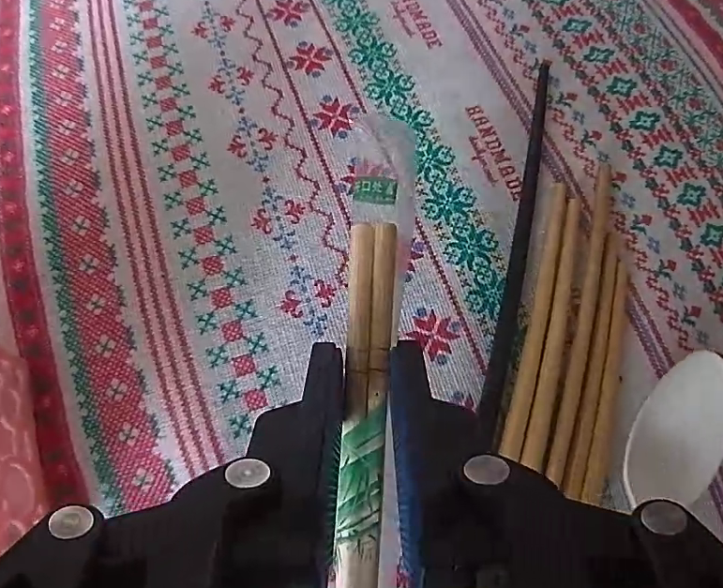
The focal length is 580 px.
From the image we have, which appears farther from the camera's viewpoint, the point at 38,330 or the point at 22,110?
the point at 22,110

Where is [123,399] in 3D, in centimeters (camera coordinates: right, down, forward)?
(-7.5, 3.5, 17.0)

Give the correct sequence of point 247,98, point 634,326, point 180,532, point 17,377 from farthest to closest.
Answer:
1. point 247,98
2. point 634,326
3. point 17,377
4. point 180,532

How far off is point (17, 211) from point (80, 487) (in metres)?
0.10

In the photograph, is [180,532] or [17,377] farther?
[17,377]

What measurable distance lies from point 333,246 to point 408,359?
8.3 centimetres

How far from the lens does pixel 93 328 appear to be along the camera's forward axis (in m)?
0.18

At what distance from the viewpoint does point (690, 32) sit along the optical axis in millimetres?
224

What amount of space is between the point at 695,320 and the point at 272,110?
0.17 m

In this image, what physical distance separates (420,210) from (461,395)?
64mm

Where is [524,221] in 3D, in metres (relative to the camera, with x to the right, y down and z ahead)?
(0.056, -0.024, 0.192)

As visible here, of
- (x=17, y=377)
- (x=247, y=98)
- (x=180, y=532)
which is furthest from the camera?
(x=247, y=98)

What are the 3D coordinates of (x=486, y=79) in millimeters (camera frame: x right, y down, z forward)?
(50, -84, 212)

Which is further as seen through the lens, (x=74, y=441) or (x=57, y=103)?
(x=57, y=103)

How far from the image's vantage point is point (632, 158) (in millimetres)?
203

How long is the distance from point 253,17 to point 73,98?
0.271 ft

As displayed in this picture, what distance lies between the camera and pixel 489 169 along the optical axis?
20.0 centimetres

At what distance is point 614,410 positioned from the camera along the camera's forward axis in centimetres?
17.4

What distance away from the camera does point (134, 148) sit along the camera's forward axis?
0.20 metres

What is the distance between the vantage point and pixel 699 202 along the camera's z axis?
19.7cm

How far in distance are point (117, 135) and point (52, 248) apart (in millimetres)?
50

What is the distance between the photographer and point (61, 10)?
0.21 metres

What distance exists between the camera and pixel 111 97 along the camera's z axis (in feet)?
0.66
